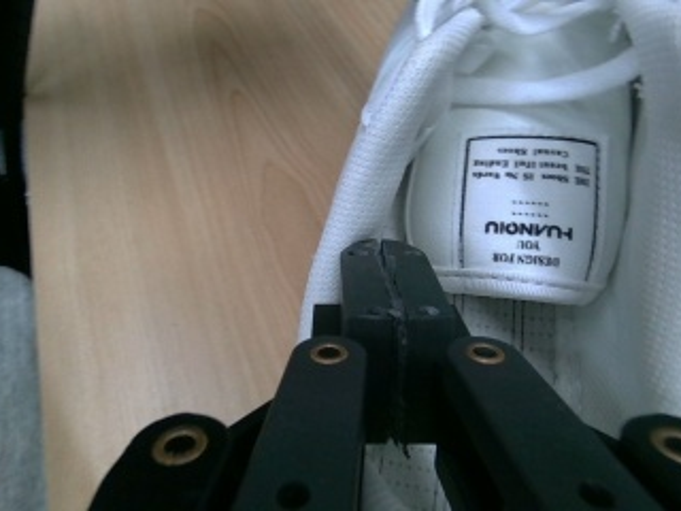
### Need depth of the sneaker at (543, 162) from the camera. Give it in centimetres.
About 10.7cm.

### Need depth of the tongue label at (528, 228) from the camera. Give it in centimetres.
About 11.0cm.

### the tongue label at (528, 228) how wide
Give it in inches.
About 1.2in.

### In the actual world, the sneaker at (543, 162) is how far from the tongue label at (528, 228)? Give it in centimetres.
About 1.6cm.

